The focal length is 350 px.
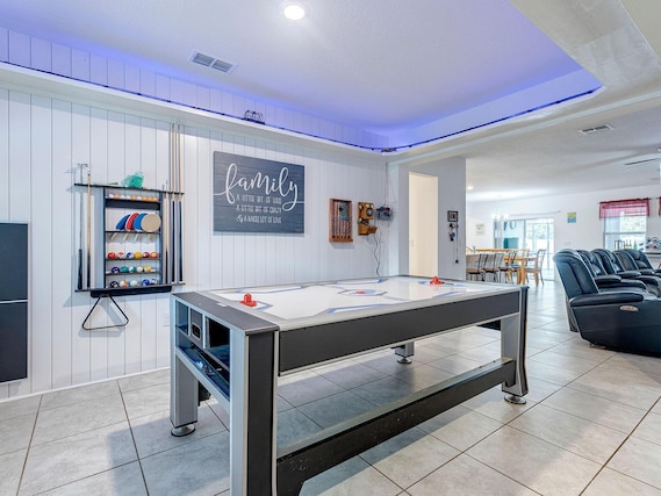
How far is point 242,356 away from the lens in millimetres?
1215

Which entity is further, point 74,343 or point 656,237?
point 656,237

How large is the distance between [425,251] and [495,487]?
174 inches

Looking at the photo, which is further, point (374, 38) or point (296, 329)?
point (374, 38)

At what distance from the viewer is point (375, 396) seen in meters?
2.60

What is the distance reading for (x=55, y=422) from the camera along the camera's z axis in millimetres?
2163

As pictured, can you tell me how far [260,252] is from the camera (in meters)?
3.79

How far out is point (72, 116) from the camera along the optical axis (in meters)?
2.72

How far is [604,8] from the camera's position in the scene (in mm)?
1891

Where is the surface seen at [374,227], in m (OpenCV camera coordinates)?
(0.60, -0.29, 4.82)

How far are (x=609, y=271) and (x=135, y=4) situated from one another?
6566mm

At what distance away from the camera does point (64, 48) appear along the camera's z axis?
266 centimetres

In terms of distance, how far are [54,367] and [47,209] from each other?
1248mm

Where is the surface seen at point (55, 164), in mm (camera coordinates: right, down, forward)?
(-2177, -661, 2651)

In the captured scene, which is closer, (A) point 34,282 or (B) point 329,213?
(A) point 34,282

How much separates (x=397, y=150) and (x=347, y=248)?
4.70 ft

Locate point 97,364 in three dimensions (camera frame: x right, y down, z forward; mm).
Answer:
(-1962, 975, 2832)

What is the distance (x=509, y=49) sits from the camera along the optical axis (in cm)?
285

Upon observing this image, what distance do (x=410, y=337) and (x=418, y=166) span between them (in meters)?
3.98

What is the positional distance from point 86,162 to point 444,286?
3.03m

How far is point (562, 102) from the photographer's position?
3.06m

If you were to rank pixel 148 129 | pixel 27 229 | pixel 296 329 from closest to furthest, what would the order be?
pixel 296 329
pixel 27 229
pixel 148 129

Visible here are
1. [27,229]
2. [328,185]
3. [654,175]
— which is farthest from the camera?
[654,175]
